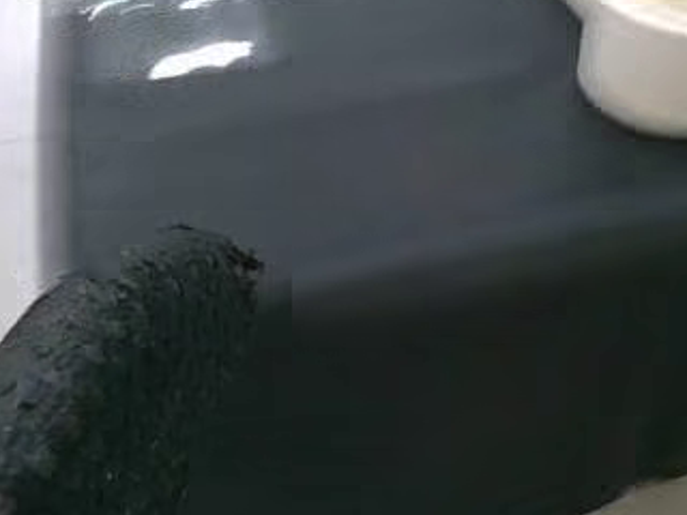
Q1. The point at 664,438 or the point at 44,340, farther from camera?
A1. The point at 664,438

Q2. depth from camera for the point at 462,374
(in cm)
A2. 23.1 cm

Q3. Where along the depth axis is the point at 363,179, counting from the camera? (in cm)
A3. 25.0 cm

Q4. depth of the point at 507,438
(in cm)
A4. 24.7 cm

Q5. depth from camera for the point at 372,342
(in cm)
A5. 22.0 cm

Q6. So how far away from us is the point at 464,192 in this picture? (in cm)
A6. 24.4 cm

Q7. Straight-line distance, the point at 44,340 to the point at 363,179? (in cm)
A7. 18.1 cm

